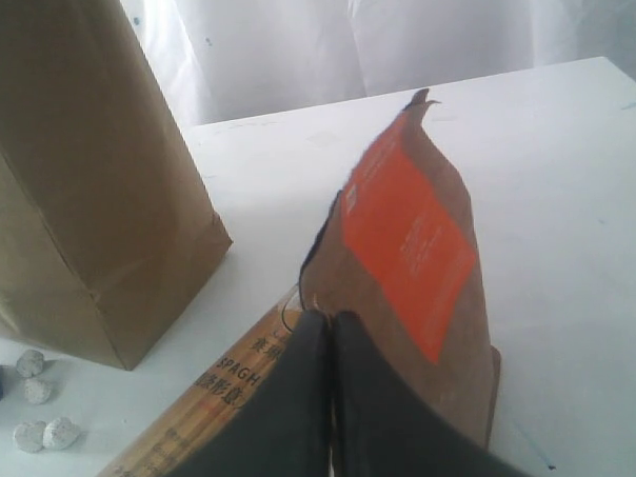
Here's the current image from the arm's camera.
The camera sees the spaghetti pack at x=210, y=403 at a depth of 312 mm.
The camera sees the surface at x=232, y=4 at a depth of 739 mm.
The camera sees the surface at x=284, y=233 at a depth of 482 mm.
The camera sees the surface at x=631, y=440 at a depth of 267 mm.
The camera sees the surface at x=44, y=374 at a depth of 389 mm.
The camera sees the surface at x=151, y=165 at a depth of 364 mm.
